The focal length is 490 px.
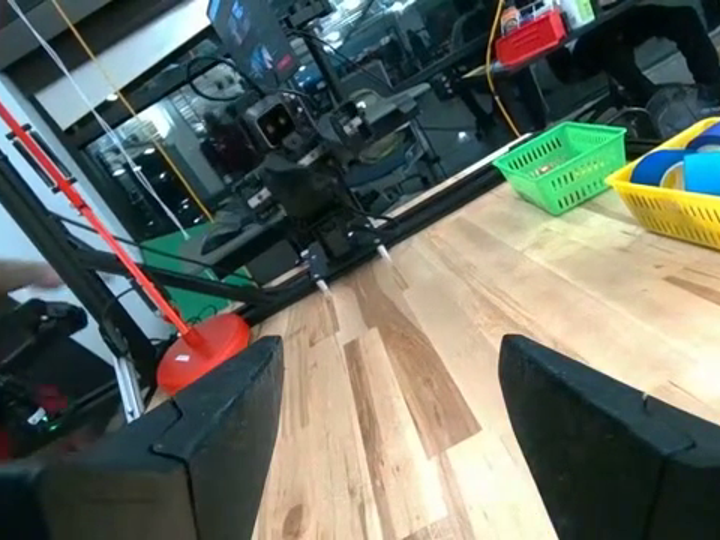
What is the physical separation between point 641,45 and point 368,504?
3154mm

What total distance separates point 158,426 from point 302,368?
1.649 ft

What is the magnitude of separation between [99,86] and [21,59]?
442 millimetres

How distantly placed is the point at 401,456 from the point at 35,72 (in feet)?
11.692

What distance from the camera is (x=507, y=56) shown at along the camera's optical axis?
2292 millimetres

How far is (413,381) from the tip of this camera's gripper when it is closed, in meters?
0.330

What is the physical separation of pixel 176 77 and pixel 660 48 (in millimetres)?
3393

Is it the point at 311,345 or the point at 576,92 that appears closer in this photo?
the point at 311,345

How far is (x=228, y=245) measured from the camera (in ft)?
3.797

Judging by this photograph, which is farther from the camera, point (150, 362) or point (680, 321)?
point (150, 362)

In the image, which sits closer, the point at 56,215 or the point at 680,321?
the point at 680,321

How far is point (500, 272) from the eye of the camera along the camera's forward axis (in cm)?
51.5

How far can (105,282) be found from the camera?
2.396 ft

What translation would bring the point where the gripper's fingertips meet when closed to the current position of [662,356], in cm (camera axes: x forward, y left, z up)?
(20.3, -18.5, -3.7)

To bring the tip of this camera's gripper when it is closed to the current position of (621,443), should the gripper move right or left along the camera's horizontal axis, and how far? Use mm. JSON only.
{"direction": "right", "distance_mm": 27}

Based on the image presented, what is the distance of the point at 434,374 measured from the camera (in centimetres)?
41.9

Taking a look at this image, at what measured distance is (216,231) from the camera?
1.275 metres

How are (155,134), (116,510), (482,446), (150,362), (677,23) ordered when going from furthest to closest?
(155,134) → (677,23) → (150,362) → (482,446) → (116,510)

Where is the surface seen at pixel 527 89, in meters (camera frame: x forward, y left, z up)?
(3.347, -1.150, 1.244)

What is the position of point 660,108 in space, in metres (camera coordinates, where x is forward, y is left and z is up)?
(1.511, -0.935, 0.502)

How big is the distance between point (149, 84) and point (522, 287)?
3.423 metres

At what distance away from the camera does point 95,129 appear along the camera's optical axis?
3180mm

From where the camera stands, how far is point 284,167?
22.30 inches

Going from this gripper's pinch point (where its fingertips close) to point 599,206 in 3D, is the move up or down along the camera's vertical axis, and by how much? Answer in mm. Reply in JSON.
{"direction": "up", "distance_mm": 88}

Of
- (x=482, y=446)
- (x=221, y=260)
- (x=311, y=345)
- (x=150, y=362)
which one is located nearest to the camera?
(x=482, y=446)

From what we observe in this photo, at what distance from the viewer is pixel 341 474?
0.369m

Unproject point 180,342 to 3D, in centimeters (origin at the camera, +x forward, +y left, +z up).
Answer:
(72.5, 27.0, -10.9)
